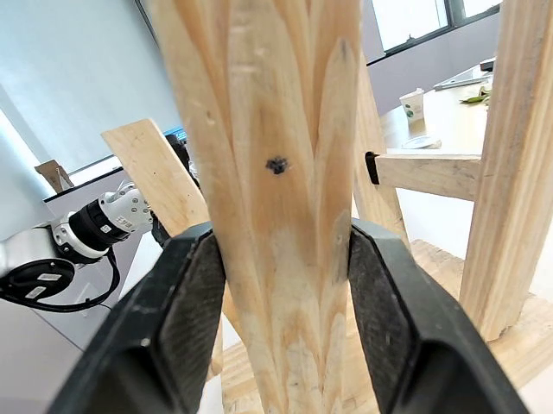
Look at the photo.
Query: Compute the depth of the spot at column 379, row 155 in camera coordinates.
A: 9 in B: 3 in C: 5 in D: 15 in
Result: A
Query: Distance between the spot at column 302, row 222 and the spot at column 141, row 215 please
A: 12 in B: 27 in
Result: A
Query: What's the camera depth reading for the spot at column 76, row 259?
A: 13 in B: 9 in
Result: A
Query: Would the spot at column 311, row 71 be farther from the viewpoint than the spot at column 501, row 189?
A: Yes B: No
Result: B
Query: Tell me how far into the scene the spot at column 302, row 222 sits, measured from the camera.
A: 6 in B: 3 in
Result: B
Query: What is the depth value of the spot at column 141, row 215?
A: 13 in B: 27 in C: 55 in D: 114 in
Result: A
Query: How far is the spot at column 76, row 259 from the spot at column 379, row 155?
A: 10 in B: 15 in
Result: B
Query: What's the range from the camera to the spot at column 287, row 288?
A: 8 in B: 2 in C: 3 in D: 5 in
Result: C
